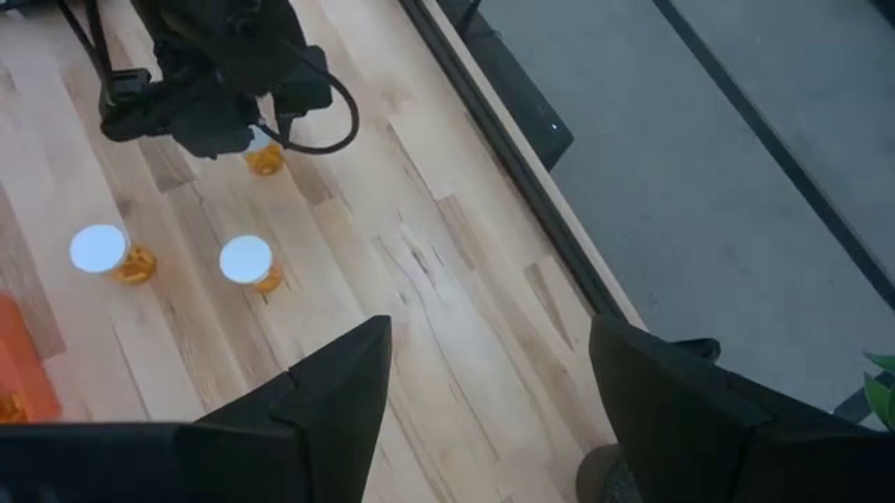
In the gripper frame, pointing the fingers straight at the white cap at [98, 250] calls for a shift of 31.9 cm to the left and 8.1 cm down.
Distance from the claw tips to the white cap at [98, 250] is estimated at 42.9 cm.
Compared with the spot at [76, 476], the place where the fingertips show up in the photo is higher.
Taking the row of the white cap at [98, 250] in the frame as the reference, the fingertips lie below it.
